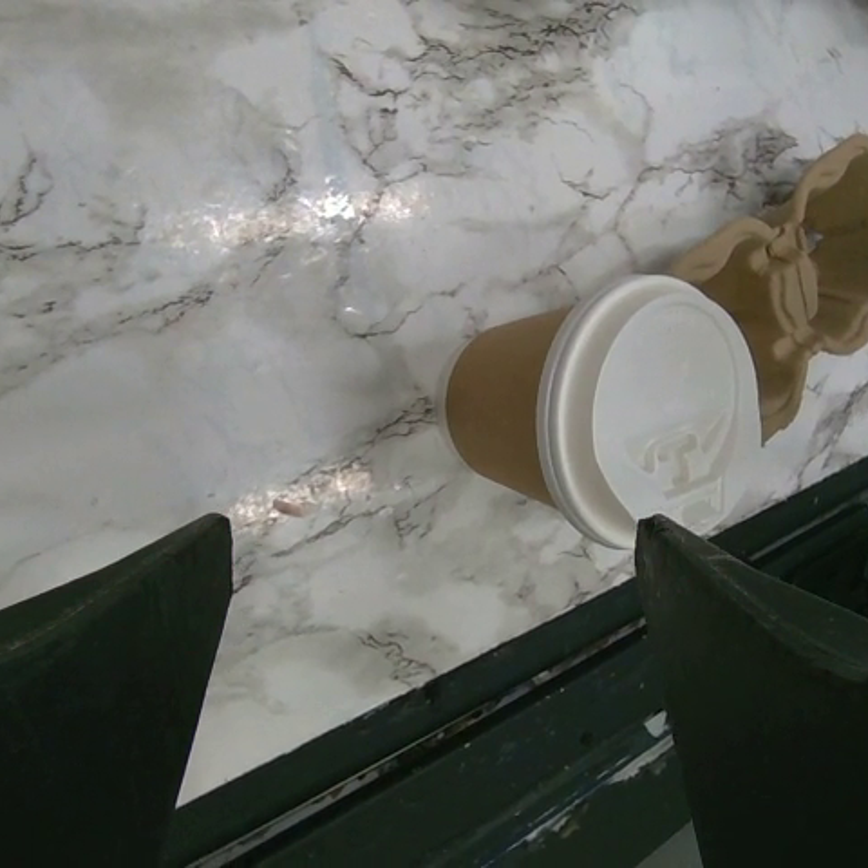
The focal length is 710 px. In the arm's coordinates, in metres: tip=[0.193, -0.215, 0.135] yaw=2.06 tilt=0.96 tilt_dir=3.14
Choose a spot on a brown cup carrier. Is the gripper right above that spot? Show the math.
Brown cup carrier: at (807, 275)
Going straight down, the gripper lands at: (252, 477)
Offset right in the picture ~ 0.267 m
Offset up in the picture ~ 0.088 m
Picture right, in the arm's axes = (cos(yaw), sin(yaw)) = (cos(2.06), sin(2.06)) = (-0.470, 0.883)
Picture up, in the arm's axes = (-sin(yaw), cos(yaw)) = (-0.883, -0.470)
Move = offset right * picture right + offset up * picture up = 0.267 * (-0.470, 0.883) + 0.088 * (-0.883, -0.470) = (-0.203, 0.194) m
New position = tip + move = (0.193, -0.215) + (-0.203, 0.194) = (-0.010, -0.021) m
Length of the move = sqrt((-0.203)**2 + 0.194**2) = 0.281 m
Lined up (within 0.02 m)? 0.281 >= 0.02, so no
